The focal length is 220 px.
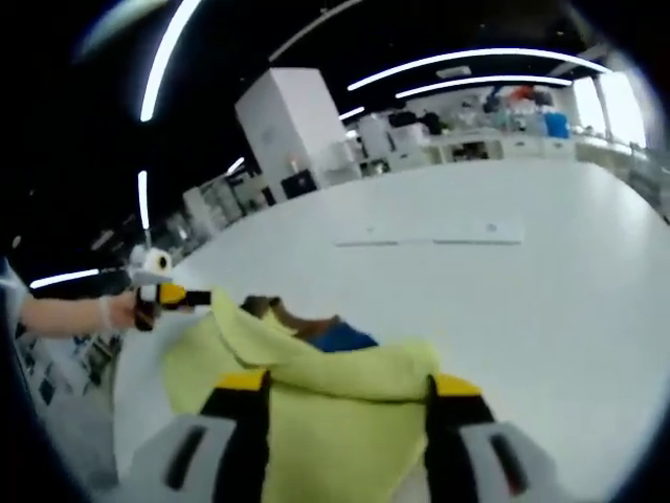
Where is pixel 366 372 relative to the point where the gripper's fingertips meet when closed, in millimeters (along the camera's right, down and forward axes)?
(4, 14, 9)

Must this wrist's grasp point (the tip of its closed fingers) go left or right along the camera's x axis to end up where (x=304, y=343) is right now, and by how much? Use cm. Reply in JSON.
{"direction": "left", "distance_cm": 4.8}

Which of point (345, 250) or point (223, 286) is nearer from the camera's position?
point (345, 250)

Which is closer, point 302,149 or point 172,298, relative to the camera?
point 172,298

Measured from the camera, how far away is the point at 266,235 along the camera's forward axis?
69.0 cm

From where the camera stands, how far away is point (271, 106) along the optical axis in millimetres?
2132

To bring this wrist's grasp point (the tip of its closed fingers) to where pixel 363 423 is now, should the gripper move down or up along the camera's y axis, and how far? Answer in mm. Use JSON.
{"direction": "down", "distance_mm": 42}

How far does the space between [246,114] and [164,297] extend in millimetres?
3356

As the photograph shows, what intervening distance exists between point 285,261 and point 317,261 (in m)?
0.091

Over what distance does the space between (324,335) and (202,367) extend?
16.6 centimetres

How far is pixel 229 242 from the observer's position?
0.915 m

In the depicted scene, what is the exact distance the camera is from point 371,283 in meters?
0.253

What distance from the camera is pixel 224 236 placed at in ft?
3.971

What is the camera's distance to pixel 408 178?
673 millimetres

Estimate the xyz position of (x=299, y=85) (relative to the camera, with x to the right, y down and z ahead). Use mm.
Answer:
(-614, -2525, 2146)

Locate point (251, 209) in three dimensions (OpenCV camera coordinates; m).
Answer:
(-2.565, -1.694, 5.487)

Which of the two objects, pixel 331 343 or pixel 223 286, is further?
pixel 223 286

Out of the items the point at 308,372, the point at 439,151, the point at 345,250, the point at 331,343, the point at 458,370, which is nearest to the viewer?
the point at 458,370

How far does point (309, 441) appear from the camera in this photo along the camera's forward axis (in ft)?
0.363

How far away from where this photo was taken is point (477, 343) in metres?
0.135

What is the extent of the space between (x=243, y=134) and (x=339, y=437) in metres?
3.654

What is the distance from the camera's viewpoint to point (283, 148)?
2475 millimetres

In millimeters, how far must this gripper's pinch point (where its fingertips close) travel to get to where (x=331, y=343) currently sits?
58

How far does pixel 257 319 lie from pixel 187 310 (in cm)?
18.3

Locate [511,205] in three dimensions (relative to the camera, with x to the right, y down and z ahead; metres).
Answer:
(0.282, -0.109, 0.280)

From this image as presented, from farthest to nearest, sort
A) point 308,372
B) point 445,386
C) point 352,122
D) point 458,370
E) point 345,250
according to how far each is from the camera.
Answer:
point 352,122
point 345,250
point 308,372
point 458,370
point 445,386

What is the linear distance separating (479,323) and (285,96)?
3025 millimetres
